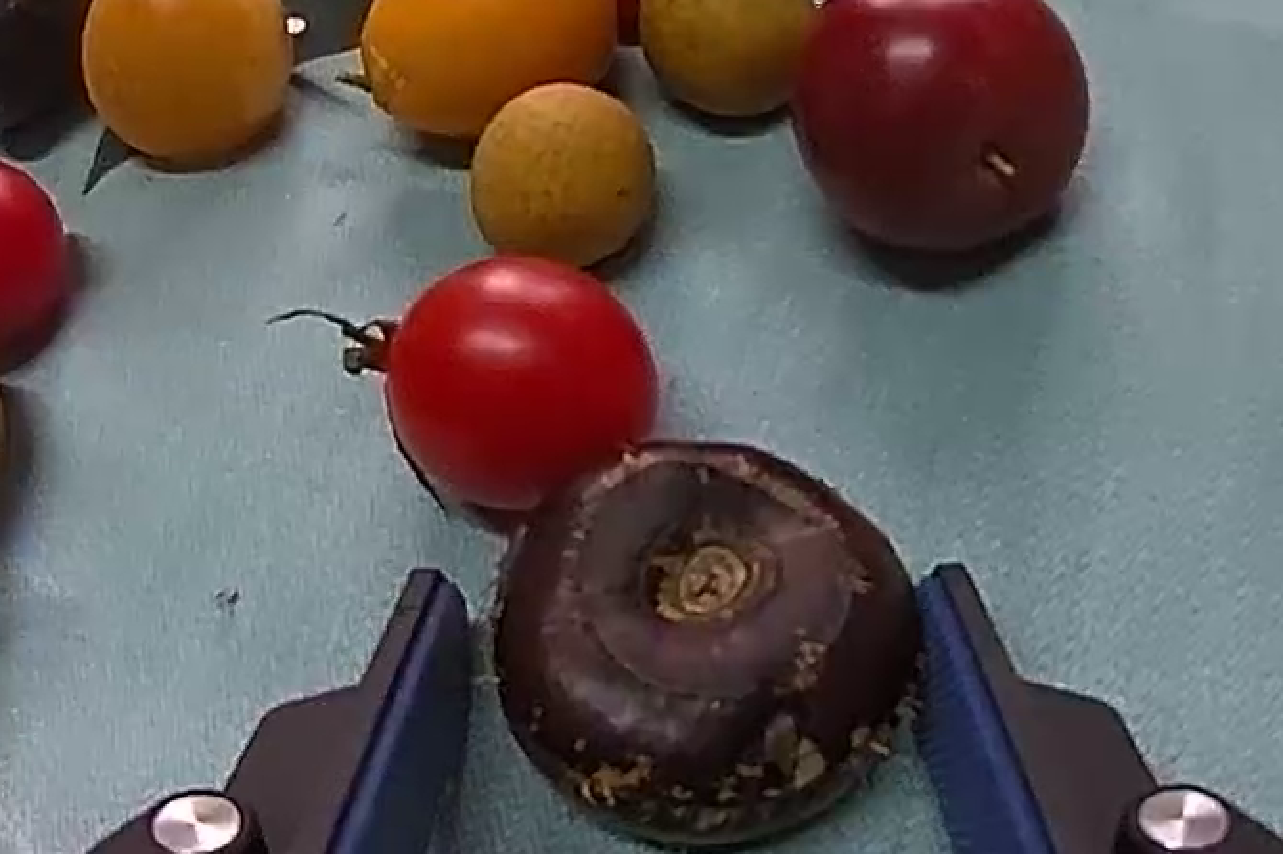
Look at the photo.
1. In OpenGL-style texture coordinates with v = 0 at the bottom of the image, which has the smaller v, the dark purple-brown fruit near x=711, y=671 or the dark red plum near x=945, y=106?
The dark purple-brown fruit.
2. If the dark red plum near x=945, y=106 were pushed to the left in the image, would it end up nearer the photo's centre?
Yes.
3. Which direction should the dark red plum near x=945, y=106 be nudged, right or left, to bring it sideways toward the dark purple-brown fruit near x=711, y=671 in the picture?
Left.
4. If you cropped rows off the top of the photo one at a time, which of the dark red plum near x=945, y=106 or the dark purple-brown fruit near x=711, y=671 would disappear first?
The dark red plum.
